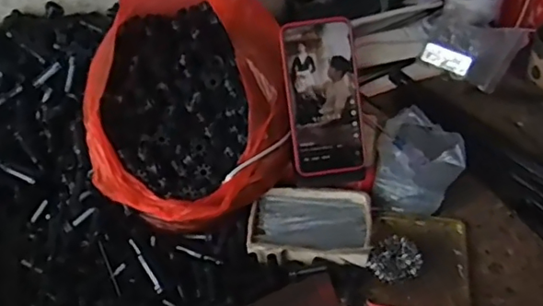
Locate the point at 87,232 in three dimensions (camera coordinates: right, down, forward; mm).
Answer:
(-188, 81, 571)

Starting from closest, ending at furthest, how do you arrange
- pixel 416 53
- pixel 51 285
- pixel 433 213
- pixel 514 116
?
pixel 51 285 < pixel 433 213 < pixel 514 116 < pixel 416 53

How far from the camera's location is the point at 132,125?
1.945 ft

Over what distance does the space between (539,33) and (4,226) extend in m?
0.73

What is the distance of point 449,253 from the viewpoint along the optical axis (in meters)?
0.59

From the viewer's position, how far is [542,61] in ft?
2.58

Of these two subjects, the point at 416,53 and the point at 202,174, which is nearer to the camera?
the point at 202,174

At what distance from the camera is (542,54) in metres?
0.78

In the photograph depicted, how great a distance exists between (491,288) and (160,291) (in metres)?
0.33

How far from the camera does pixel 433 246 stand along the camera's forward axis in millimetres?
602

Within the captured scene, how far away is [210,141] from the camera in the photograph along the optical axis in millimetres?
599

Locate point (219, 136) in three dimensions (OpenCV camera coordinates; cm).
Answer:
(-5.6, -1.7, 59.8)

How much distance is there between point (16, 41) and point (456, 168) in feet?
1.85

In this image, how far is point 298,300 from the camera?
55.3cm

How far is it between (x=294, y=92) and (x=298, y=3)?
29.9cm

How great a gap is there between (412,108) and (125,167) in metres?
0.34

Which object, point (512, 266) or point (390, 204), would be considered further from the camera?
point (390, 204)

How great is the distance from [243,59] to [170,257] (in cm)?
22.8

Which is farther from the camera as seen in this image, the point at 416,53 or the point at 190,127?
the point at 416,53

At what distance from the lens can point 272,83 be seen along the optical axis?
0.61m

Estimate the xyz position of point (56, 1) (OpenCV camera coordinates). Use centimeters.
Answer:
(-30.6, -21.6, 79.4)

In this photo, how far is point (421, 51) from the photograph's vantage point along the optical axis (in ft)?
2.76

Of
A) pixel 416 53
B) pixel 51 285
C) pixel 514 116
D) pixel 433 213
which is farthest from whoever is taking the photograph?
pixel 416 53
